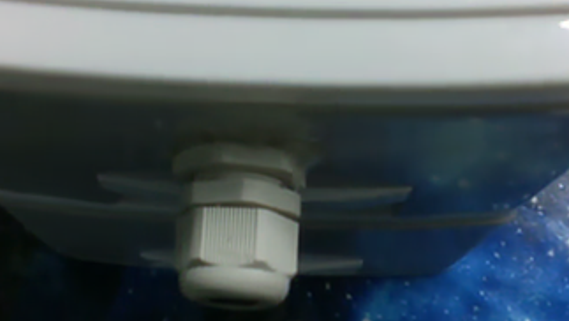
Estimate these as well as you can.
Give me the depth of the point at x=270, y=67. 0.155 m.
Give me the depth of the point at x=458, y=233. 0.269 m.
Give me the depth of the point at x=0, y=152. 0.204 m.
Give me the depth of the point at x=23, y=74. 0.158 m.
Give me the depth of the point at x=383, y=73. 0.155 m.
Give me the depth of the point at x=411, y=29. 0.157 m.
